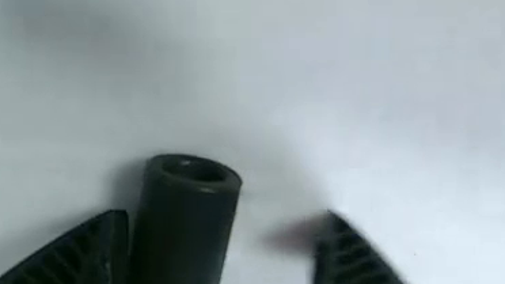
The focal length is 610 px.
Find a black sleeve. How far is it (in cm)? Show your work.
Location: (181, 254)
Edge pixels: (130, 246), (223, 265)
Apparent size = √((223 − 130)² + (265 − 246)²) = 95 px
Actual size ≈ 2.0 cm
Depth = focal length × actual size / apparent size = 610 × 2.0 / 95 = 12.8 cm
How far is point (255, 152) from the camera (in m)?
0.125
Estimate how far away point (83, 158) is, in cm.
12.5
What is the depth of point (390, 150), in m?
0.124
